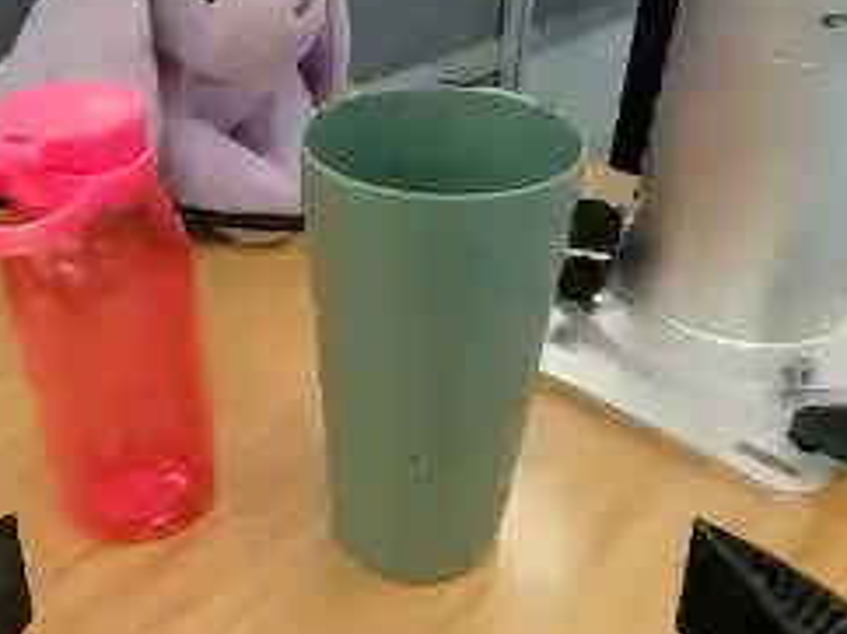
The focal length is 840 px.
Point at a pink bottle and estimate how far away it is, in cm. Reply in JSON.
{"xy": [64, 201], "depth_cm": 25.1}
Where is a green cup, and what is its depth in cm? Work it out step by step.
Pixel: (407, 457)
Edge pixels: (444, 89), (444, 576)
Apparent size = 576 - 89 = 487 px
Actual size ~ 17.4 cm
Distance = focal length * actual size / apparent size = 840 * 17.4 / 487 = 30.0 cm
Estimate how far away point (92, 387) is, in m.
0.28
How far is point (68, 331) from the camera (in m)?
0.27
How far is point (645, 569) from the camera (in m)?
0.32
